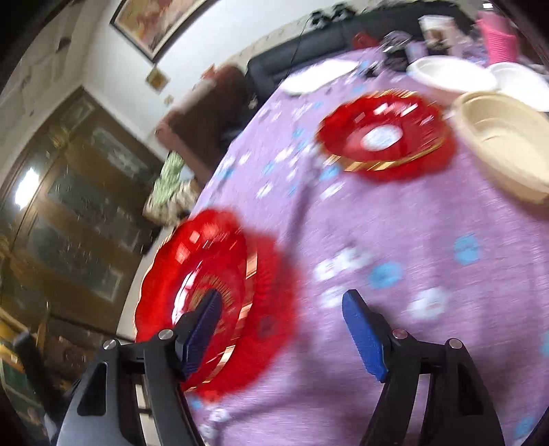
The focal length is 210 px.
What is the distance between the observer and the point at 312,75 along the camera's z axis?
17.40 inches

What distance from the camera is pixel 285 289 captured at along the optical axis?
174 mm

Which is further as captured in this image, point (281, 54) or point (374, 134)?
point (281, 54)

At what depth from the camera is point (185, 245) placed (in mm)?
247

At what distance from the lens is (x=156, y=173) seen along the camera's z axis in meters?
2.773

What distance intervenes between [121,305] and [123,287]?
0.266 metres

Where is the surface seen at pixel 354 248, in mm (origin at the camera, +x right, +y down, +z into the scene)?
(59, 10, 161)

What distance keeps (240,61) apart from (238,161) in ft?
5.670

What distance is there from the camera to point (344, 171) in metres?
0.211

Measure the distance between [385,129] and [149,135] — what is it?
334.8 cm

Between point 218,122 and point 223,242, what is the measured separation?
4.478 ft

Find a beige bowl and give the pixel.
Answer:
(504, 148)

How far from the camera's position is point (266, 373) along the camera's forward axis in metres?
0.137

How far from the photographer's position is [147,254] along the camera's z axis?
8.057ft

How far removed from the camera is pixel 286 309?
0.534 feet

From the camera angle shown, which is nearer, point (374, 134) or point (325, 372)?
point (325, 372)

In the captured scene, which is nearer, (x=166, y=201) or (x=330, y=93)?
(x=330, y=93)

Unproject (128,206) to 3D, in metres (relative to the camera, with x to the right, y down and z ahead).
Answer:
(-2.154, -0.417, 2.416)
